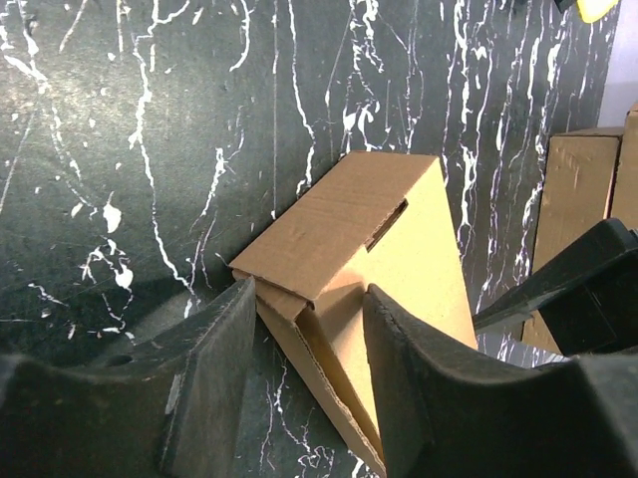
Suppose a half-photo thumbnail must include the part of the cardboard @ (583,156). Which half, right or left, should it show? right
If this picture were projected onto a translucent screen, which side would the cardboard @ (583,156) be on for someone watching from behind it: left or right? left
